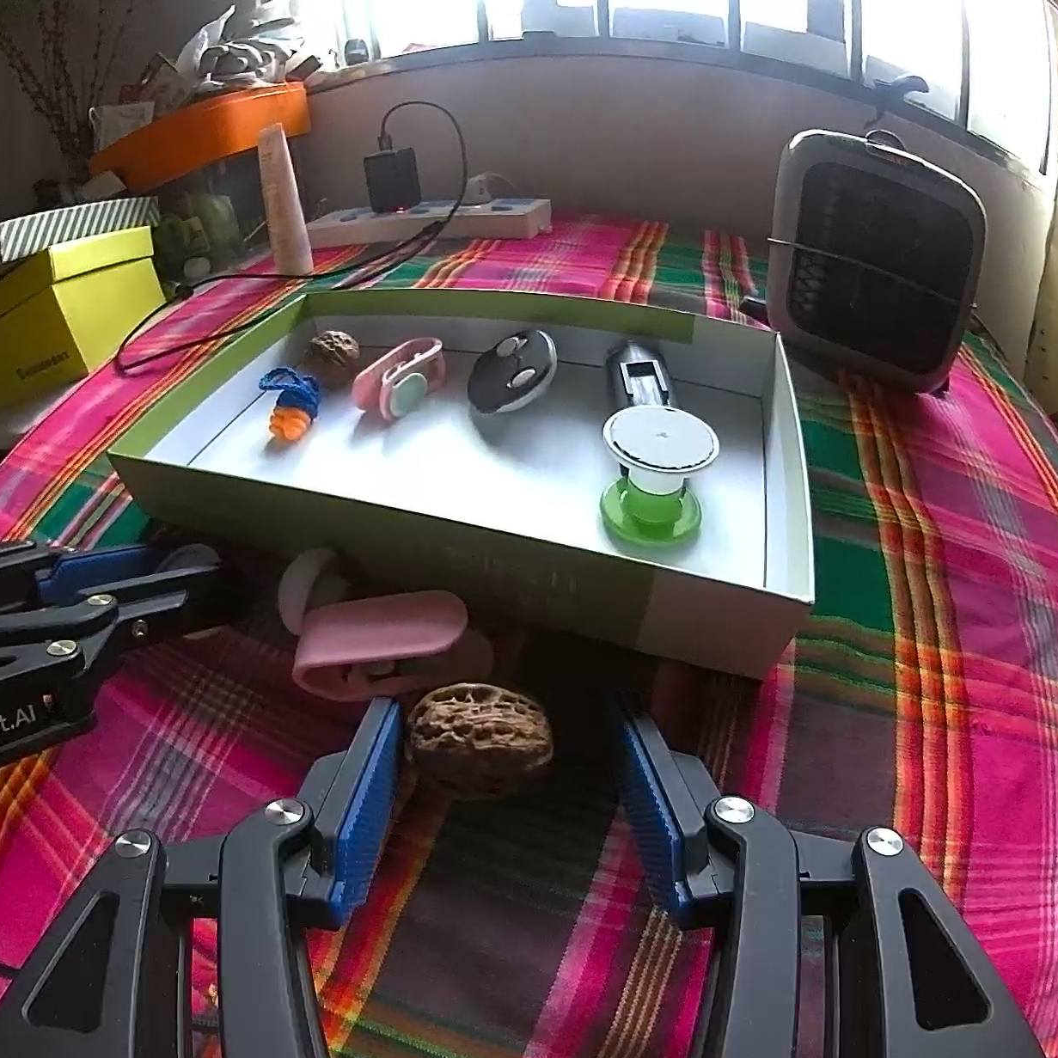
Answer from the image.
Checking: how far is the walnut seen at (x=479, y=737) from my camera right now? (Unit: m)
The walnut seen at (x=479, y=737) sits about 0.10 meters away.
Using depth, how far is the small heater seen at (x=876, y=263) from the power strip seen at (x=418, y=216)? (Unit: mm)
391 millimeters or so.
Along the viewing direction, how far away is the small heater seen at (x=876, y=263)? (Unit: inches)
The depth is 7 inches.
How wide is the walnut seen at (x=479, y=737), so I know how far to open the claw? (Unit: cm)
Roughly 3 centimeters.
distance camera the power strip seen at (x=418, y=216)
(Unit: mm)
Maybe 405 millimeters.
